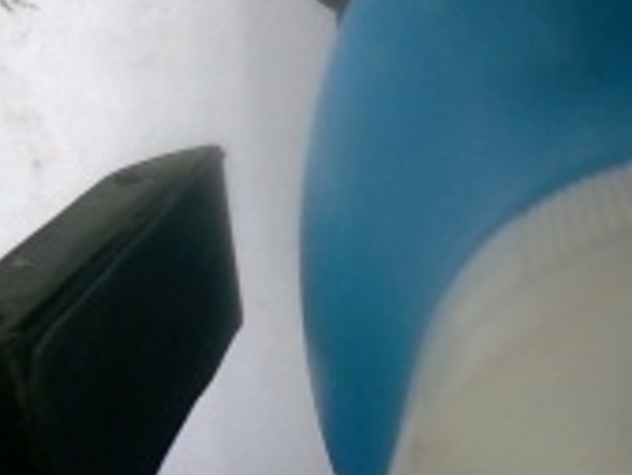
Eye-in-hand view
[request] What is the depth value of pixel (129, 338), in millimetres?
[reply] 86 mm
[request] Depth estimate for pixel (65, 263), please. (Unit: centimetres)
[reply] 8.2 cm
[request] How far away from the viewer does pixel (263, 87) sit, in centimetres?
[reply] 25.3 cm
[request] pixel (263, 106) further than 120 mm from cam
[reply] yes
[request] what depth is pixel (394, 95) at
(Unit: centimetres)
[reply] 9.0 cm
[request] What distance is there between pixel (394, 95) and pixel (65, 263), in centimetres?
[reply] 3.7 cm
